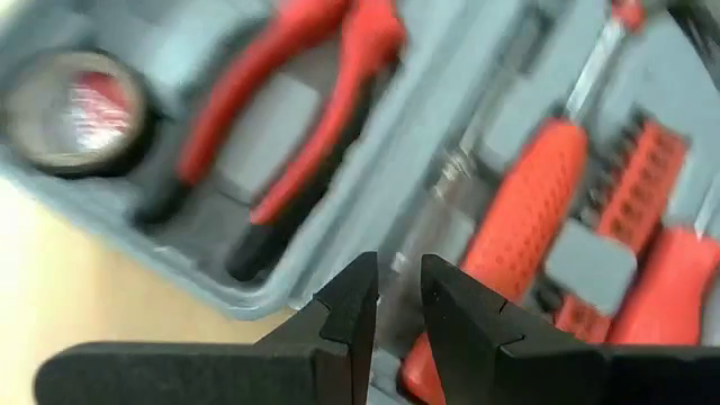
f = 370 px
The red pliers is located 9.0 cm from the end effector's fingertips.
